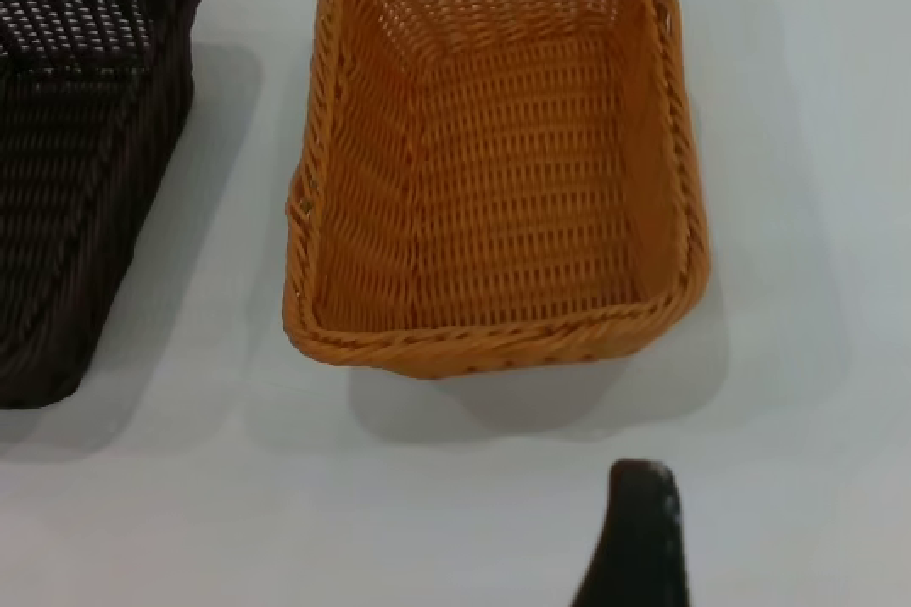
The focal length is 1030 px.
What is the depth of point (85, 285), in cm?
55.5
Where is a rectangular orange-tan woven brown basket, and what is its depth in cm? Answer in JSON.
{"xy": [494, 133], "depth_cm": 61.8}
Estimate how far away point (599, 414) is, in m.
0.515
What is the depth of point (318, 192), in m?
0.512
